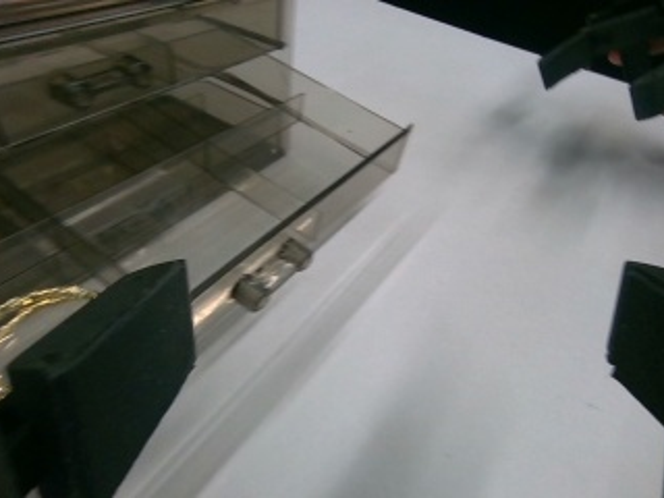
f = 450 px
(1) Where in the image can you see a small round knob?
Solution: (254, 291)
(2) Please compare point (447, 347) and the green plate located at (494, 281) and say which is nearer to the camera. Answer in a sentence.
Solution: I can't find the green plate in this picture.
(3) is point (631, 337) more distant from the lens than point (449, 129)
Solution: no
